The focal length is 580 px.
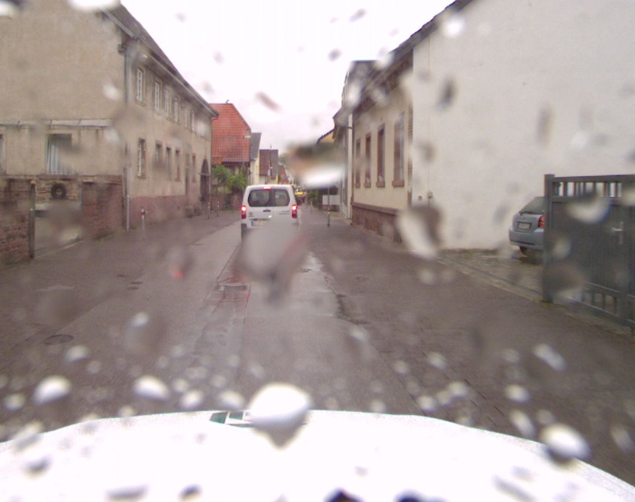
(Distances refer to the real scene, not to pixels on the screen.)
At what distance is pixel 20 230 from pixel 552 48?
44.0ft

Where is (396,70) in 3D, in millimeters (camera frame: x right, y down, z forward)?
(2236, -5269, 17088)

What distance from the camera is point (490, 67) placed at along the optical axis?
585 inches

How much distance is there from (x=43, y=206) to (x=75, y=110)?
12.1ft

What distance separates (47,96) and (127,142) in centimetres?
347

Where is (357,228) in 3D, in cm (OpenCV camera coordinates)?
(149, -98, 2430)

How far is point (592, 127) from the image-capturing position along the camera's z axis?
51.0ft

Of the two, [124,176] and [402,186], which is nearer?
[402,186]

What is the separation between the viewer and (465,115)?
15.2 metres

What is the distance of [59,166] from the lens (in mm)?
20412

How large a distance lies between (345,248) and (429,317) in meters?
8.55

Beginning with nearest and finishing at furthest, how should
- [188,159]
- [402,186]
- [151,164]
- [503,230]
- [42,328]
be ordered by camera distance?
[42,328], [503,230], [402,186], [151,164], [188,159]

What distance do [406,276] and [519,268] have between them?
2.59 metres

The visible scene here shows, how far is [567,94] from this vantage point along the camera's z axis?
15.4m

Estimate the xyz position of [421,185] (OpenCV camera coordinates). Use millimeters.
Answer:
(2577, -1713, 15391)

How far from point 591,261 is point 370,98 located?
15.5m

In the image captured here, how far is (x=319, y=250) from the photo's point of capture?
1536 centimetres

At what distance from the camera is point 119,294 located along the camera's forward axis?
8.15 metres

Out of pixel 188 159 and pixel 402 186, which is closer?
pixel 402 186

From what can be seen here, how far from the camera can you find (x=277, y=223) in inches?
682

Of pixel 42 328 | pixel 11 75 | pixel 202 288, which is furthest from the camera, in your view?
pixel 11 75

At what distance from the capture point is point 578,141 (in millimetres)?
15538

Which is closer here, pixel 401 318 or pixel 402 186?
pixel 401 318
